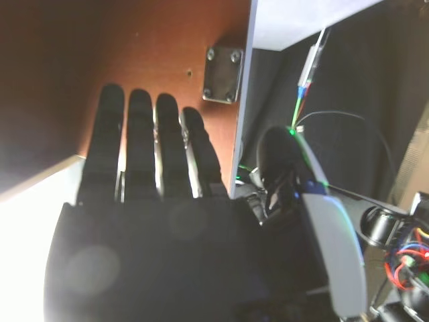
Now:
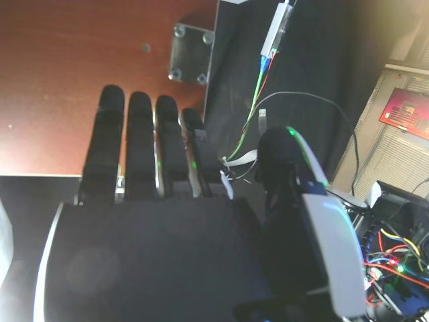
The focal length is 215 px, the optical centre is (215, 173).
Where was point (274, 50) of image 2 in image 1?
[309, 81]
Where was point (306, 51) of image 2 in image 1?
[344, 85]
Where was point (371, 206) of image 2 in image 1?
[411, 213]
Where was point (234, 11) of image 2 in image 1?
[276, 57]
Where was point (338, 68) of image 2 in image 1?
[378, 99]
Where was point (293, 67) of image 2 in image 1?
[333, 99]
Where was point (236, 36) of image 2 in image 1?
[278, 76]
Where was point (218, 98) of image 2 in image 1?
[263, 128]
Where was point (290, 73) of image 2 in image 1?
[330, 105]
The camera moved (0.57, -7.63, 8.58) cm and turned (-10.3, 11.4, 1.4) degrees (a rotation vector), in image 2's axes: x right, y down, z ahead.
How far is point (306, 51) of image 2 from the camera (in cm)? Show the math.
Match in image 1: (344, 85)
Lens distortion: small
With the camera's turn undone = (344, 85) rotated by (10.3, -11.4, -1.4) degrees = (298, 44)
Disparity in x = 298 − 306 = -8 px, too small to triangulate
Depth ≈ 87.5 cm
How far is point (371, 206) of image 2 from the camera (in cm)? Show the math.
Match in image 1: (411, 213)
Lens distortion: too large to triangulate
Depth ≈ 42.1 cm
